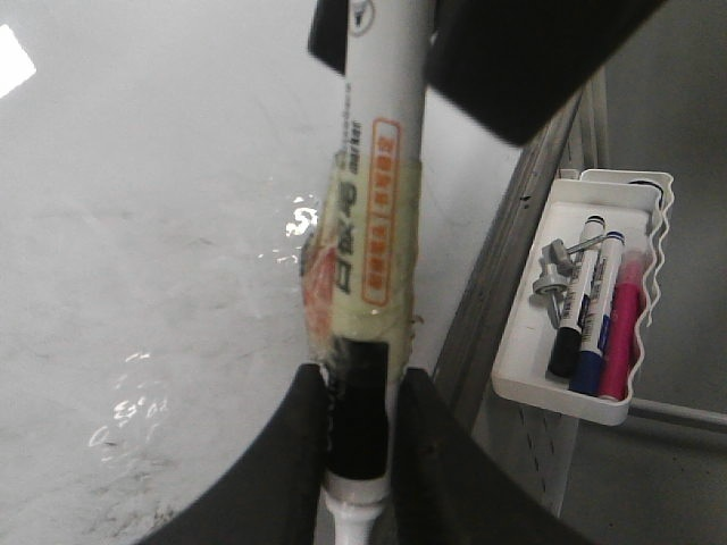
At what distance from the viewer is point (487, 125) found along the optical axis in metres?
0.088

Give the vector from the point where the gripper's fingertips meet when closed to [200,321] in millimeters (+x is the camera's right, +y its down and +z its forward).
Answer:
(-50, -11, 56)

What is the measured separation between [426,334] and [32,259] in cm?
13.2

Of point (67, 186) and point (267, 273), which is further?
point (267, 273)

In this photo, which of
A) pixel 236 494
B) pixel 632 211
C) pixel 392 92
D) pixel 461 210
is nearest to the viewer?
pixel 236 494

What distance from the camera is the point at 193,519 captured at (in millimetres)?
65

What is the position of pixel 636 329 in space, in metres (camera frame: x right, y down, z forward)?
(0.178, 0.052, 0.369)

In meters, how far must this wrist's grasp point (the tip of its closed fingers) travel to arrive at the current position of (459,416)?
0.093

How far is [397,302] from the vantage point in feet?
0.351

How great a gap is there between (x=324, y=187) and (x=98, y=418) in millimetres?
110

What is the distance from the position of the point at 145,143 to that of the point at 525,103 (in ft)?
0.461

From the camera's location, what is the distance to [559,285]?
0.418 m

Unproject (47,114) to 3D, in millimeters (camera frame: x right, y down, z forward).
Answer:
(-97, -42, 174)

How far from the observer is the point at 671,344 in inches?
43.00

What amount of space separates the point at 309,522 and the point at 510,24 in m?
0.072

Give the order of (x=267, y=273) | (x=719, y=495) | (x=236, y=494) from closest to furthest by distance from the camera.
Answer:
(x=236, y=494) → (x=267, y=273) → (x=719, y=495)

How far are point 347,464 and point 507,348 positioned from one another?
0.310m

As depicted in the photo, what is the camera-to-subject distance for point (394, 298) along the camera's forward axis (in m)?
0.106

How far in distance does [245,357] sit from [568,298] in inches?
11.83

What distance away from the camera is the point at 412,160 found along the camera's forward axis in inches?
4.08

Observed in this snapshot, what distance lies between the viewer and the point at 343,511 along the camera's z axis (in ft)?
0.366

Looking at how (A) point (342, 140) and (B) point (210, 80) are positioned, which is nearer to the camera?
(A) point (342, 140)

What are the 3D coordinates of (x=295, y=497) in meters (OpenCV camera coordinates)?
(-0.008, 0.031, 0.070)

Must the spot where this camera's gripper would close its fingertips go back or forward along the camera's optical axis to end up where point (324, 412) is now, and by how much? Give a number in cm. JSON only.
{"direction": "back", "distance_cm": 2.1}

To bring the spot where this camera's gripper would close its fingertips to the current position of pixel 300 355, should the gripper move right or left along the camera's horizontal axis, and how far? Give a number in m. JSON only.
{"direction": "left", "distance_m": 0.021}

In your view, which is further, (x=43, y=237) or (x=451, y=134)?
(x=451, y=134)

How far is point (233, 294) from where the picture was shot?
0.181 metres
